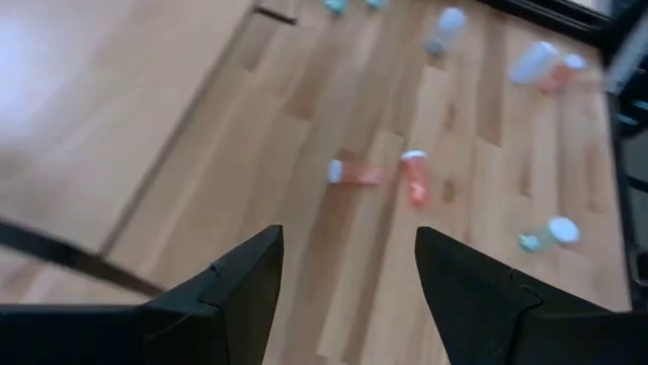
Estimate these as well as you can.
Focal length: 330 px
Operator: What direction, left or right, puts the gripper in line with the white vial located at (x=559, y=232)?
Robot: Right
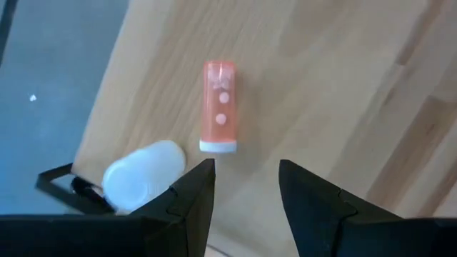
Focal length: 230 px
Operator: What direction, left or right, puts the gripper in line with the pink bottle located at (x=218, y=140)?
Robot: Left
